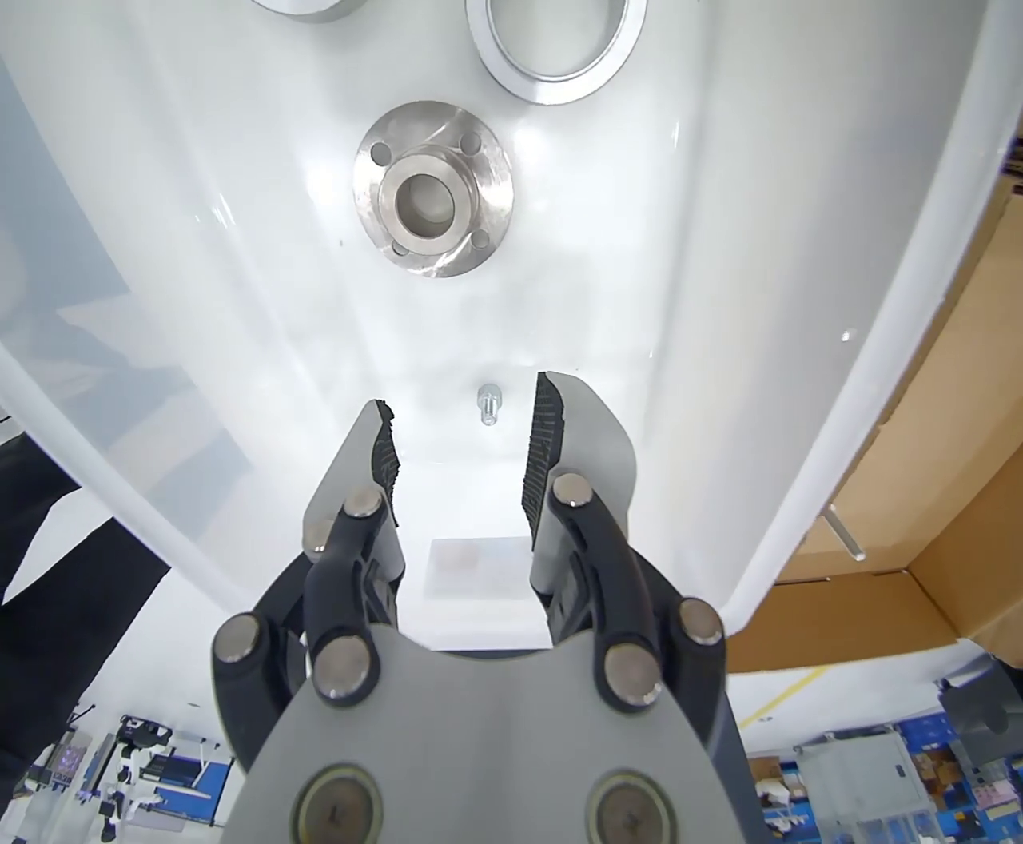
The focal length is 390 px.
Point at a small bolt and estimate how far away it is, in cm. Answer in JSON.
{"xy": [487, 404], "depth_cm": 19.4}
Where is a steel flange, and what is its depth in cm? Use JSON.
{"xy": [434, 190], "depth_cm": 12.5}
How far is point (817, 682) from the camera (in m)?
2.701
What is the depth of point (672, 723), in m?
0.051
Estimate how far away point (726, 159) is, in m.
0.129
